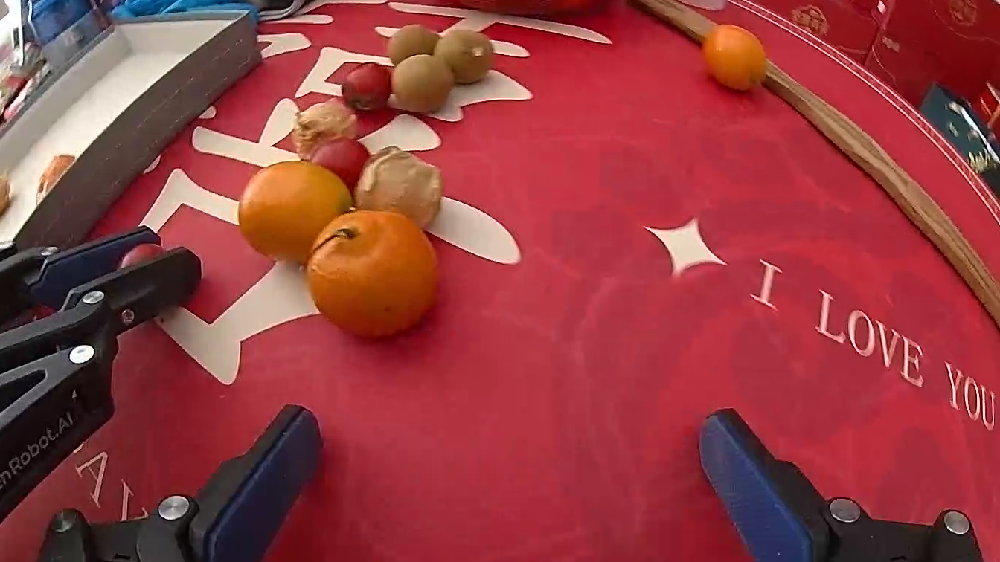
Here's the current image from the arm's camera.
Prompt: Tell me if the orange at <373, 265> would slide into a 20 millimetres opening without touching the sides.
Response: Nope

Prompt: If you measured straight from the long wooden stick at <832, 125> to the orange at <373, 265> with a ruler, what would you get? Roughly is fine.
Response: 227 millimetres

